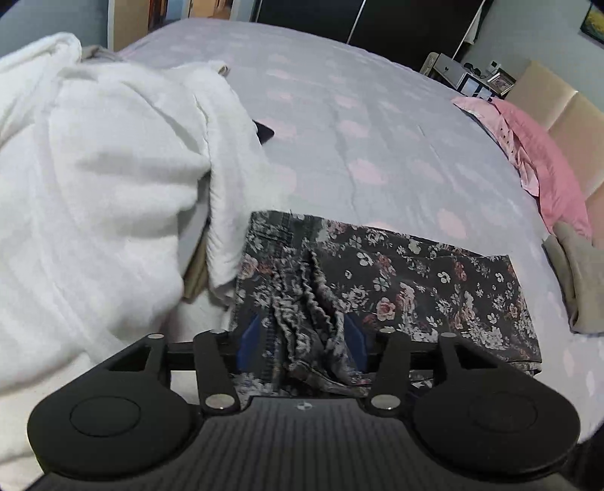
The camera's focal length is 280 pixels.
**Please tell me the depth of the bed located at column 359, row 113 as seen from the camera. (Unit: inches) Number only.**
23.0

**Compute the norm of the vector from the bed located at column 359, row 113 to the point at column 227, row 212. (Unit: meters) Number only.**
0.495

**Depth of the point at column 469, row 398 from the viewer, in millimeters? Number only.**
54

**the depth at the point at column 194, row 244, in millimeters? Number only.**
199

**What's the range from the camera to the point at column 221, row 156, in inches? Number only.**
9.2

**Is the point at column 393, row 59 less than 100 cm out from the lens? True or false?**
False

